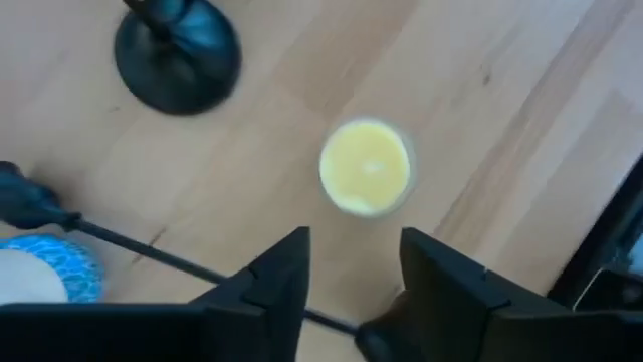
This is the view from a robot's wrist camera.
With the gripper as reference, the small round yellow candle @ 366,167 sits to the right.
